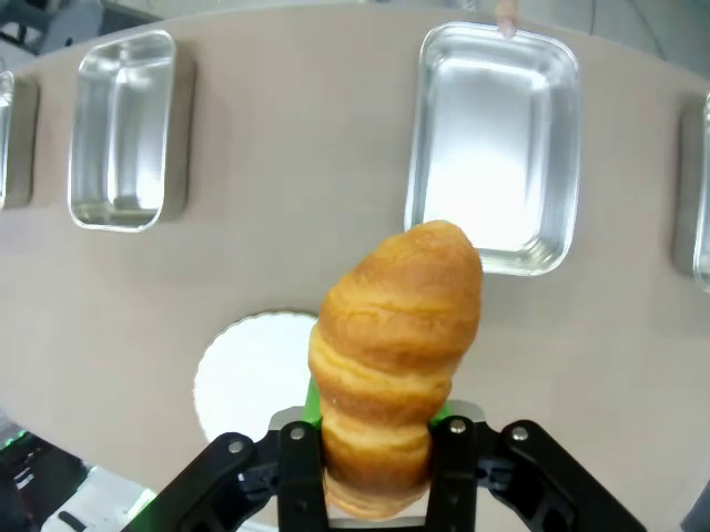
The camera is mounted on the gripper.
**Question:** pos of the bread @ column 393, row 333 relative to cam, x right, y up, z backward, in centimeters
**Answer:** (0.9, -1.5, -9.9)

